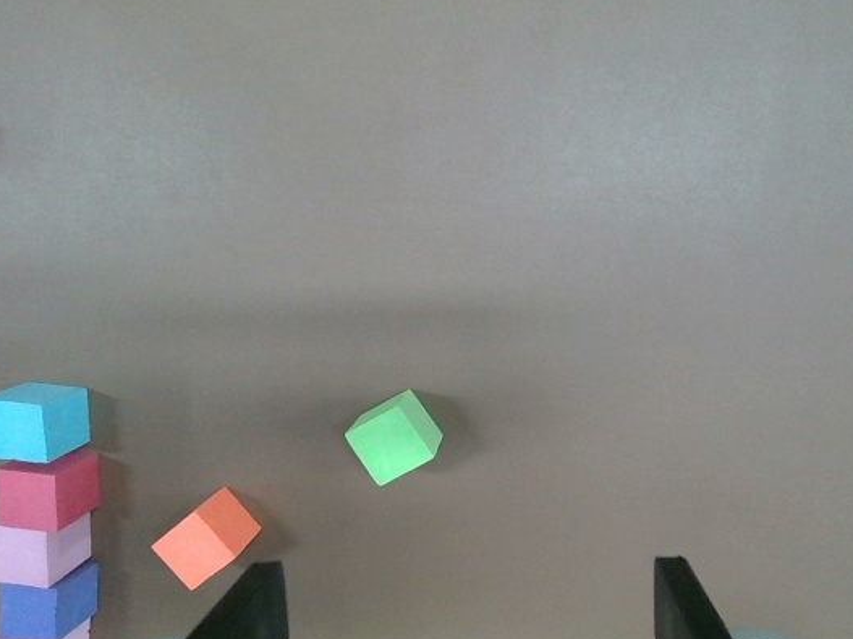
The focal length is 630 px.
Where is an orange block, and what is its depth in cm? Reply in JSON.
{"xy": [206, 539], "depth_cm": 59.5}
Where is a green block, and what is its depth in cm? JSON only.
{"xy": [394, 437], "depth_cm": 56.7}
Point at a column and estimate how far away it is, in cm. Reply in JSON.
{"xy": [41, 423], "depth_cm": 58.4}
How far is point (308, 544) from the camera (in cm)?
66.0
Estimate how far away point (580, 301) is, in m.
0.595
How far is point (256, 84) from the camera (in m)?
0.569
